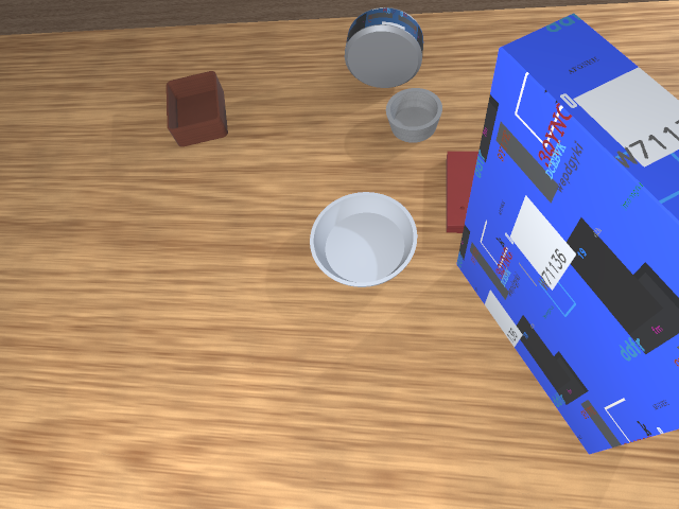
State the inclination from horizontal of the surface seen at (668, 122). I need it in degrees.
0 deg
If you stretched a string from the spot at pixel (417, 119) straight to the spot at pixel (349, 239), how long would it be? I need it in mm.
163 mm
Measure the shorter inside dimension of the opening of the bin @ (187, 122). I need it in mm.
57 mm
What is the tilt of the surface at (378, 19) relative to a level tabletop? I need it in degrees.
5 deg
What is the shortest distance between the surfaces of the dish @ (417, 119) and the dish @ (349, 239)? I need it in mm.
81 mm
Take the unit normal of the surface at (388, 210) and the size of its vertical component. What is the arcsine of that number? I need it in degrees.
25 deg
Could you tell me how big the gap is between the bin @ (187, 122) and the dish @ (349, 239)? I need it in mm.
173 mm
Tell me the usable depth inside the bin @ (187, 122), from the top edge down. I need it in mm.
27 mm
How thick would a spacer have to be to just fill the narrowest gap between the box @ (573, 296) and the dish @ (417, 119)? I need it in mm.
139 mm
